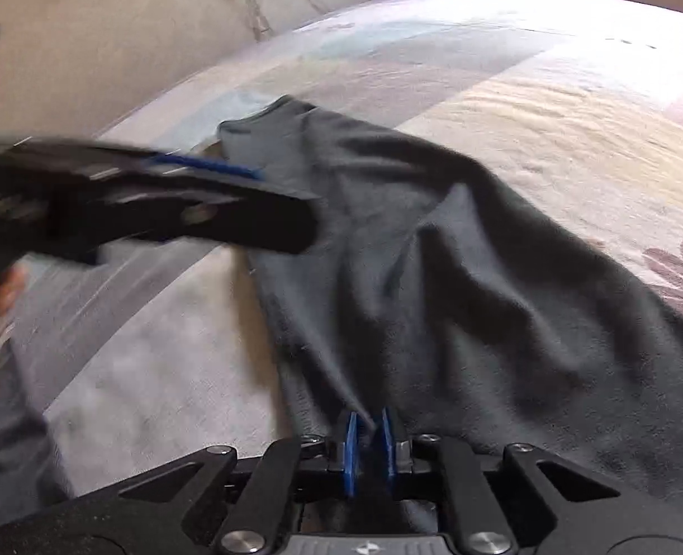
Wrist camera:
1. Tell which is farther away: point (577, 107) or point (654, 29). Reply in plain English.
The more distant is point (654, 29).
2. For this photo, is point (358, 264) or point (238, 419) closer to the camera? Reply in plain English.
The nearer one is point (238, 419).
3. camera to point (556, 208) distance pls
No need to be exact. Reply in plain English.
22cm.
4. Find the distance between point (656, 186) and the camera. No need to be exact. Reply in plain English.
Estimated at 21cm.
5. what is distance of point (303, 339) to the camera
No need to be exact. Reply in plain English.
The camera is 19cm from point (303, 339).
6. need distance point (656, 186) to point (577, 107)
No need to be exact. Reply in plain English.
I'd say 12cm.
